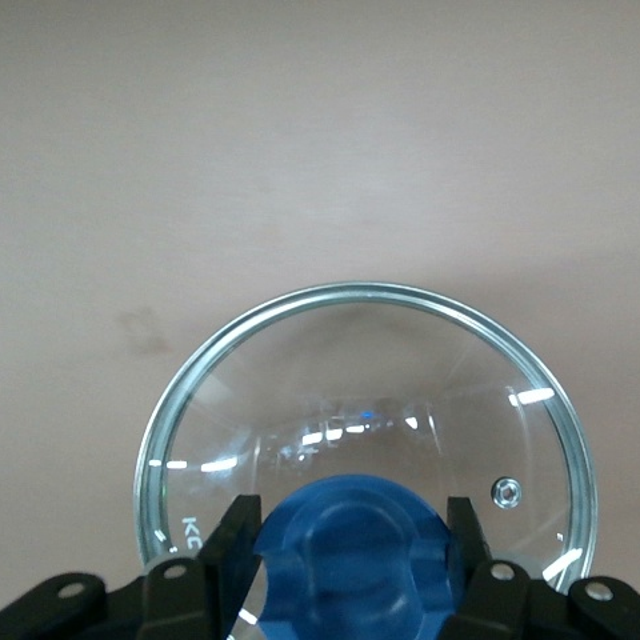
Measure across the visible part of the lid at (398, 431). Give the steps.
True span: about 16.5 cm
Opposite edges: (154, 415), (585, 444)
Span in pixels = sqrt((585 - 154)^2 + (444 - 415)^2) = 432 px
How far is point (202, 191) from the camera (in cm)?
30.3
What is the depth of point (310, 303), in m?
0.19
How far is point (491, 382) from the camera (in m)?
0.32
